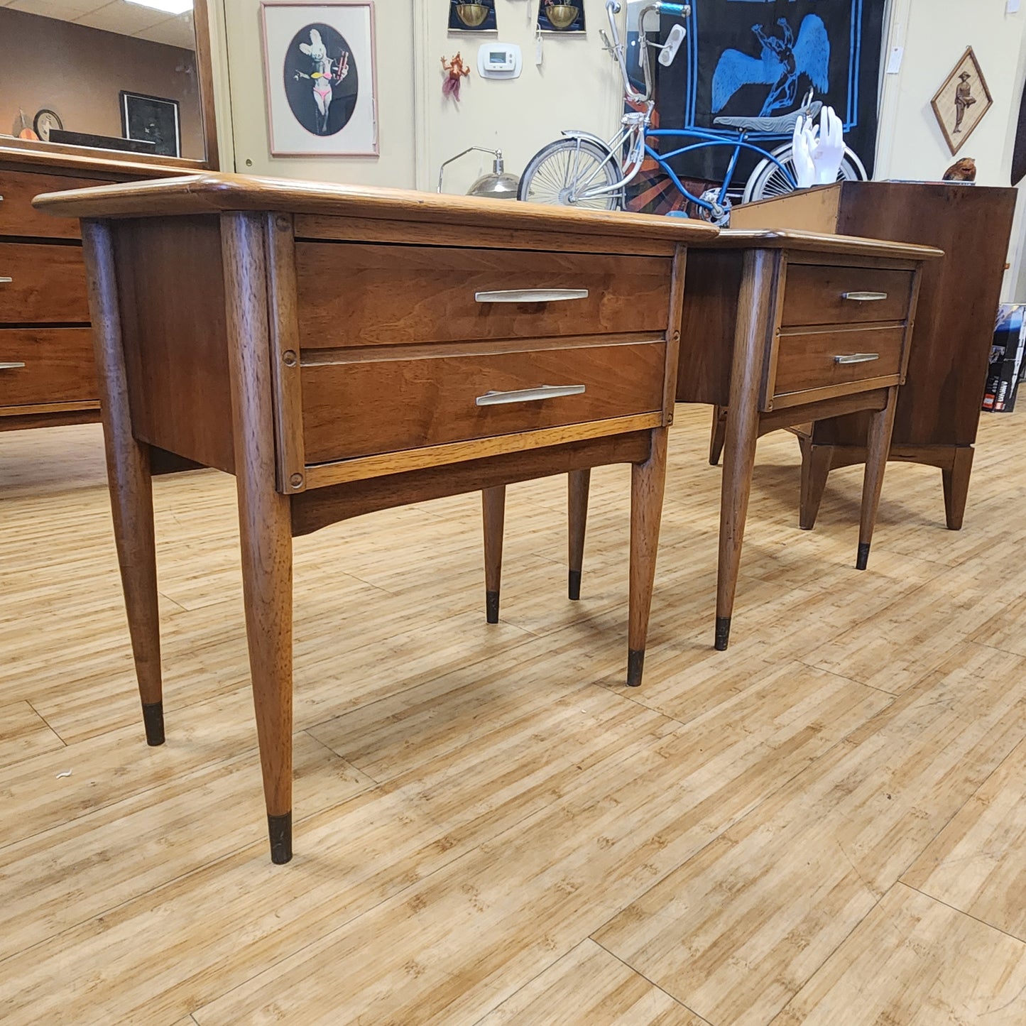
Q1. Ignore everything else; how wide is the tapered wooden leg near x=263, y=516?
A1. About 0.04 metres.

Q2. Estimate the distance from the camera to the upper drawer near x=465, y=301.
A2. About 1.20 metres.

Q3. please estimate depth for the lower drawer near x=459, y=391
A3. About 1.22 metres.

